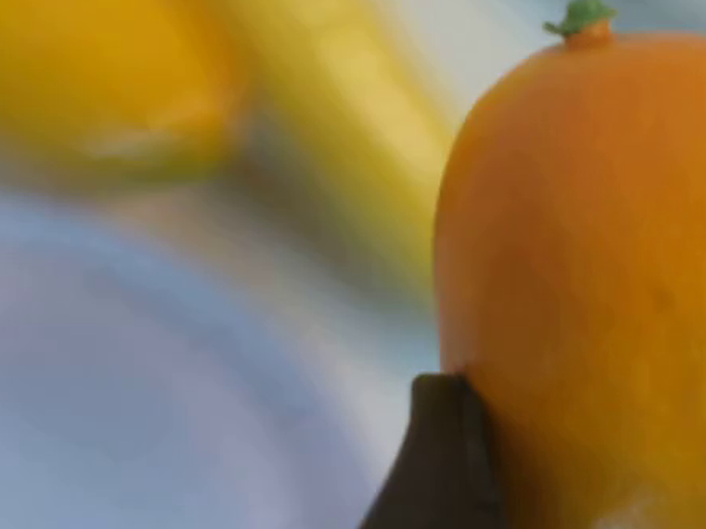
I want the one farther from the camera, the surface at (340, 491) or the mango located at (663, 335).
The surface at (340, 491).
depth from camera for the surface at (526, 35)
0.218 m.
How far off is the surface at (509, 40) from whoever took this picture?
0.218 m.
